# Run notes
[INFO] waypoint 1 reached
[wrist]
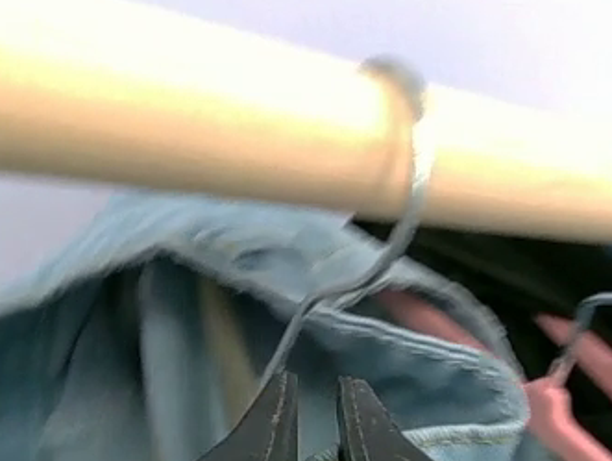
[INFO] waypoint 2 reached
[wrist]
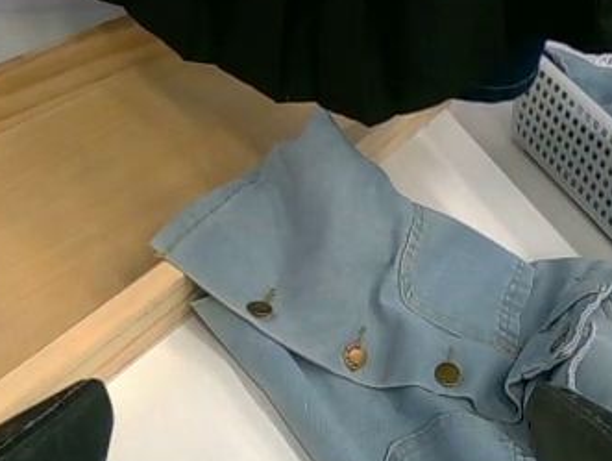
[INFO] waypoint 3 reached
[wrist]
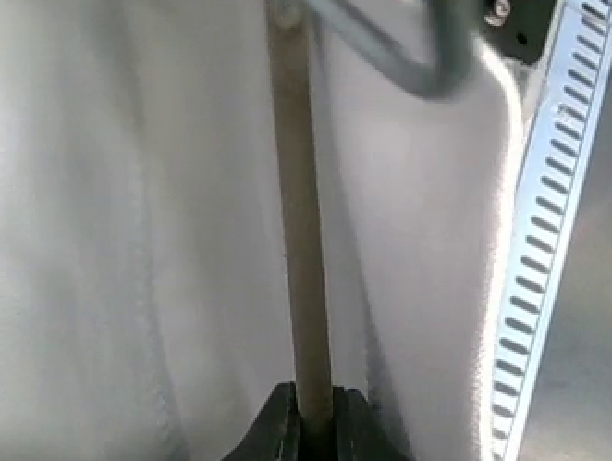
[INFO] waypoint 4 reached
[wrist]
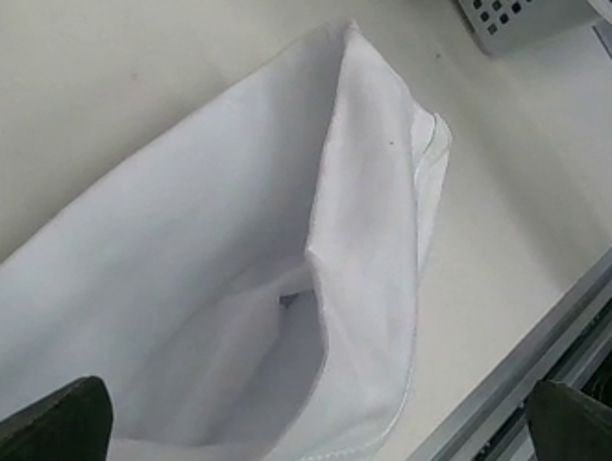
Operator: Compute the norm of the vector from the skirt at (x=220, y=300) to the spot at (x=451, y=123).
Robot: 248 mm
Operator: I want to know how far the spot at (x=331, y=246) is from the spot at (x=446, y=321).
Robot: 164 mm
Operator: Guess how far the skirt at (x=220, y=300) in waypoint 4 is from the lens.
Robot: 310 mm
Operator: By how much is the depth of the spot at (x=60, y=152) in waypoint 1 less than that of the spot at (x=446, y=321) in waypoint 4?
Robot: 308 mm
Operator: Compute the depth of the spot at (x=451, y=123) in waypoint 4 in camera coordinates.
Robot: 492 mm
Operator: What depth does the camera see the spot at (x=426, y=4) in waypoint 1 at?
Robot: 450 mm
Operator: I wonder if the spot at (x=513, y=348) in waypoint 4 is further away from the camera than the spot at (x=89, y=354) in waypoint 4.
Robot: Yes
